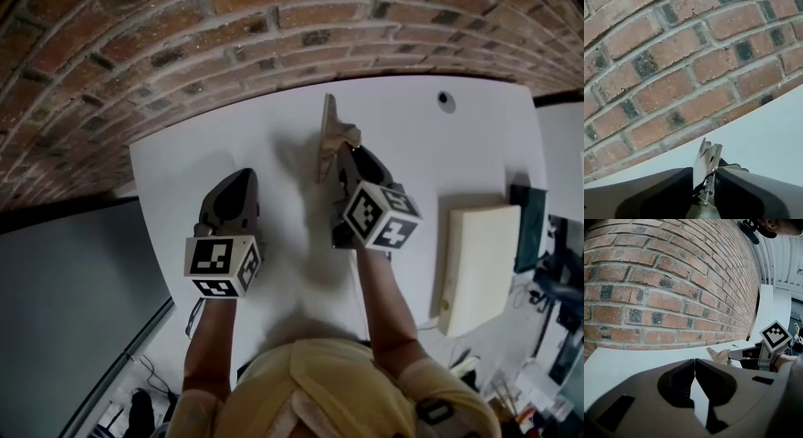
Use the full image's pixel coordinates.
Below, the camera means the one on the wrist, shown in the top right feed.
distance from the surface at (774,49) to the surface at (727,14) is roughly 11.7 cm
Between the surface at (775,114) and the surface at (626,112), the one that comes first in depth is the surface at (775,114).
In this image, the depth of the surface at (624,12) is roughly 18.3 cm.
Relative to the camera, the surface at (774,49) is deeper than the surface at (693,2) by 2.8 cm.
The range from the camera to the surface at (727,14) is 19.2 cm.
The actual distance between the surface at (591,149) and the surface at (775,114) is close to 40.5 cm.
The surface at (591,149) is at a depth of 26.1 cm.
